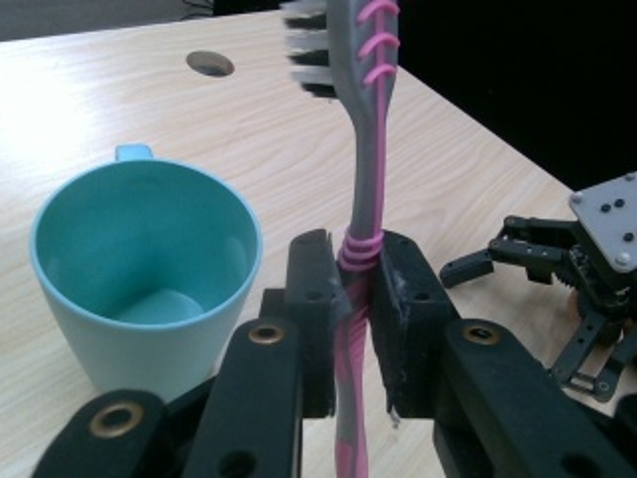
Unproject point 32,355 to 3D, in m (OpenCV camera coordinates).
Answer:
(-0.149, 0.061, 0.219)

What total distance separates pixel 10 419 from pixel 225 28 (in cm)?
45.1

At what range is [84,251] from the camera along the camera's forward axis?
0.201m

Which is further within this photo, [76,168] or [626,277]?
[76,168]

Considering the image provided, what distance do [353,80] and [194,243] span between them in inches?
6.70

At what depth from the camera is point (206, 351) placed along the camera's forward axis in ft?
0.600

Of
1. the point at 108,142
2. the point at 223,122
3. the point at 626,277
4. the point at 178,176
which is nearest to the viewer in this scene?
the point at 178,176

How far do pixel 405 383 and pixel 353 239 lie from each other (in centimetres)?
3.1

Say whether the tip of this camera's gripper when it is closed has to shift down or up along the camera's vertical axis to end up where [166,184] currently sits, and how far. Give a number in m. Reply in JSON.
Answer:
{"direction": "up", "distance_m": 0.034}

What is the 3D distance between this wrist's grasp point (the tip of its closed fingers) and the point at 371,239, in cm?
2.3

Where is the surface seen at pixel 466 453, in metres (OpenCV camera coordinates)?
(0.024, 0.035, 0.070)

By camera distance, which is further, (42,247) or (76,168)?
(76,168)

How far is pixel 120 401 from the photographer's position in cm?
6.0

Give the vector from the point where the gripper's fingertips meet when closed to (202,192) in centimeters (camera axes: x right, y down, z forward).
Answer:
(-6.3, -3.0, 9.1)

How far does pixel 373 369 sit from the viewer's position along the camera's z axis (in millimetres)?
276

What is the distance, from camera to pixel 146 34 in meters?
0.444

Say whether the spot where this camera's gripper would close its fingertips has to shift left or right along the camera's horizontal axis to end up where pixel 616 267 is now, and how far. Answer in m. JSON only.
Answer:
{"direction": "right", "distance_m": 0.148}

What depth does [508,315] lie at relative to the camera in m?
0.345

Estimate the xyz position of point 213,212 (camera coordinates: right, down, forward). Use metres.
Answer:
(-0.051, -0.013, 0.209)

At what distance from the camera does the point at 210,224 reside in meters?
0.216

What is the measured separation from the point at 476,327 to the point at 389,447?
20.2 cm

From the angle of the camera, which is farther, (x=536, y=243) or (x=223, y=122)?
(x=223, y=122)

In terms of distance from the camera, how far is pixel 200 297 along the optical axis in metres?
0.254

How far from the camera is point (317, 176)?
1.251 ft

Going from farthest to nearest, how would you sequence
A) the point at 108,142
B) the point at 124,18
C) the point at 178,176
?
the point at 124,18
the point at 108,142
the point at 178,176

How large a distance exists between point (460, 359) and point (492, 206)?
0.402m

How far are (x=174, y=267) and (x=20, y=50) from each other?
0.281 meters
